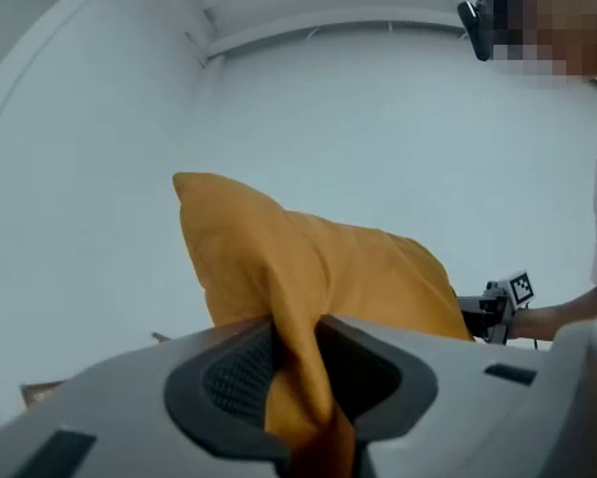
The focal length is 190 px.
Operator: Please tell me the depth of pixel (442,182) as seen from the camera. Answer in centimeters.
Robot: 73.8 cm.
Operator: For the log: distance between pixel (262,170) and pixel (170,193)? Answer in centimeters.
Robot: 56.0 cm.
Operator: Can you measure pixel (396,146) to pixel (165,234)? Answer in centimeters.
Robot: 129.1 cm.
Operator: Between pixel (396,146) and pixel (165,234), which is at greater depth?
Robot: Pixel (165,234).
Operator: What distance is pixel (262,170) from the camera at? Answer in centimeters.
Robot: 95.5 cm.
